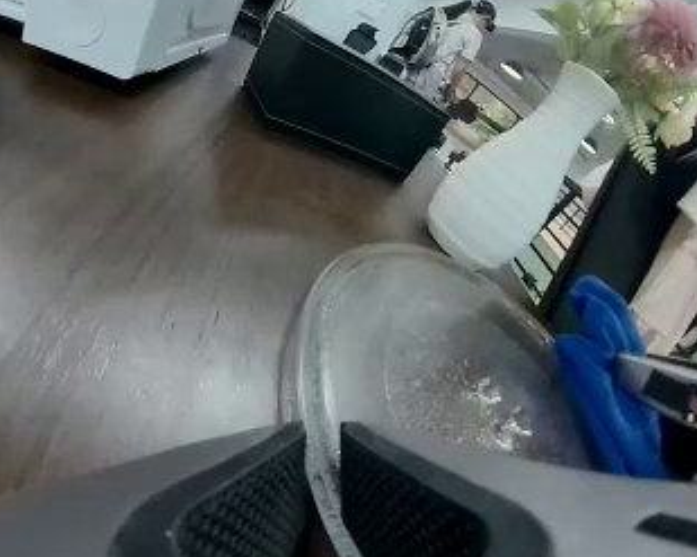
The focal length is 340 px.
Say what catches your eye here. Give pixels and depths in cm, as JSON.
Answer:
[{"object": "cloth", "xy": [603, 379], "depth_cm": 21.9}]

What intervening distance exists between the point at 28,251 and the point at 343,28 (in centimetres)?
531.6

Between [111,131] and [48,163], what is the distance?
0.054 metres

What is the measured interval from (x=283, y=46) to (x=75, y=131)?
0.703 ft

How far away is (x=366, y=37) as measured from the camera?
4.048 meters

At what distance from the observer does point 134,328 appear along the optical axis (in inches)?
4.26

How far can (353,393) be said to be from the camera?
0.144m

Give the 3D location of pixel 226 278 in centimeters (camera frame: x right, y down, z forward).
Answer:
(-5.6, 0.0, 15.0)

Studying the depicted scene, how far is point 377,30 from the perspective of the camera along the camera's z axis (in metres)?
4.153

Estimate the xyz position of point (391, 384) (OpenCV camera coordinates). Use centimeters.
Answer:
(1.9, 4.7, 15.0)

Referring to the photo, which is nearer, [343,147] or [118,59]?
[118,59]

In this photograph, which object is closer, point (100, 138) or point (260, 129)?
point (100, 138)

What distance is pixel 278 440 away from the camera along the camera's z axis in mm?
96

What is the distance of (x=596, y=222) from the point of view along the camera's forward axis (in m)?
0.351

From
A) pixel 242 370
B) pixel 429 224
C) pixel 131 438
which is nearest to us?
pixel 131 438

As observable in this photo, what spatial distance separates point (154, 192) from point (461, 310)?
206 millimetres

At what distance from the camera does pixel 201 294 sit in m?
0.136

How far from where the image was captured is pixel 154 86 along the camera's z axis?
23.4 cm
